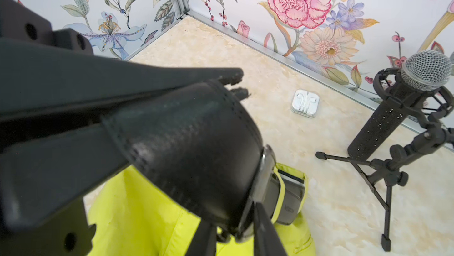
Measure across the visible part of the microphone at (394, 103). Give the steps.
Real span ≈ 22.5 cm
Edges: (348, 152), (443, 54)
Apparent span = √((443 - 348)² + (152 - 54)²) = 136 px
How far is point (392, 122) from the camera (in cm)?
33.3
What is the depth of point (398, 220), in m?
0.371
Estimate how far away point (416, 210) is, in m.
0.377
